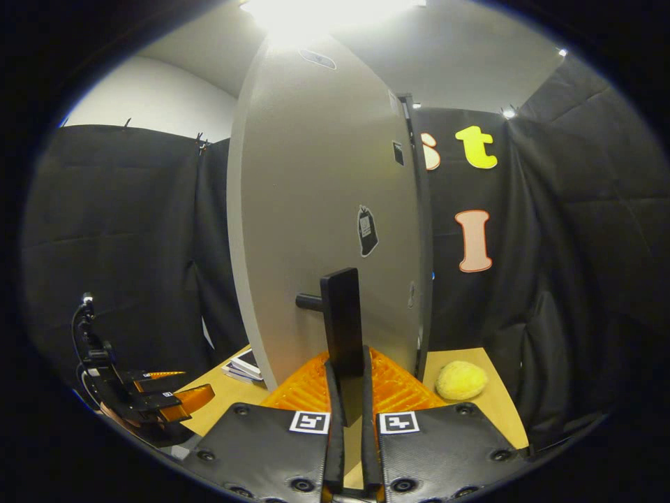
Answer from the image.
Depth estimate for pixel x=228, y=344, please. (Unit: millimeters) Estimated at 975 mm.
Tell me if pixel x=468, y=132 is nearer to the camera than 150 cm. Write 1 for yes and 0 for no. 1
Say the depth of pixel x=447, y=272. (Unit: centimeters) Depth: 81.5 cm.
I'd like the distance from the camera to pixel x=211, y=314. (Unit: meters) Depth: 0.977 m.
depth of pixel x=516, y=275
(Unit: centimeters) Close to 71.6 cm.
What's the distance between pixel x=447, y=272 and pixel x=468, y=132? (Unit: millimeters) ~726 mm
